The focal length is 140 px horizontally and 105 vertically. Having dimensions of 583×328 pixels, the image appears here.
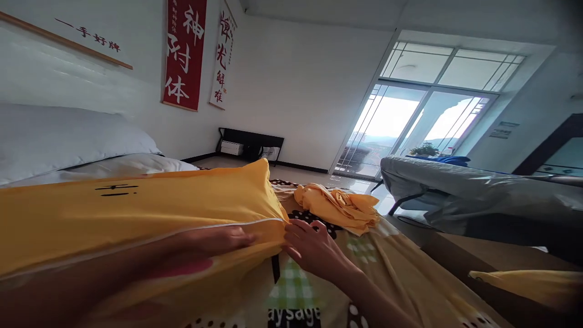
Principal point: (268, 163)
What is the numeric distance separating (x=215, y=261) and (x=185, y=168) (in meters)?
0.831

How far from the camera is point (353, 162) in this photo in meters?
3.119

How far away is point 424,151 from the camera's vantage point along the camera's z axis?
175.1cm

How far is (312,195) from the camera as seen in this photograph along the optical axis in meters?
0.675

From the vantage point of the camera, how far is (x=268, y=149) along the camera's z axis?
100.31 inches

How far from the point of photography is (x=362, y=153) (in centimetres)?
295.0

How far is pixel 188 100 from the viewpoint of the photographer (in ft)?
5.226

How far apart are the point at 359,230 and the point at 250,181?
535 millimetres

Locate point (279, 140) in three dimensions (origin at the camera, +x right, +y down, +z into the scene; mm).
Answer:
(204, -550, 2516)

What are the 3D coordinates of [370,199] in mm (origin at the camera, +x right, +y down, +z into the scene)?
(492, 229, 676)

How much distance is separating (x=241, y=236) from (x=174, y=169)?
0.746 meters

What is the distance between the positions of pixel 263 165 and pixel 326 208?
39.5cm

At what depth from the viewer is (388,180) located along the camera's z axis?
157.0 centimetres

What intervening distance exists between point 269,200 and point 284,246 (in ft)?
0.469

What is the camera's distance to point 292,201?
2.484 ft

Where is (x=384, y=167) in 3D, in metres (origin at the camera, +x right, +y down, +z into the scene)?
(1.263, 0.060, 1.531)

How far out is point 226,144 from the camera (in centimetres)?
262.7
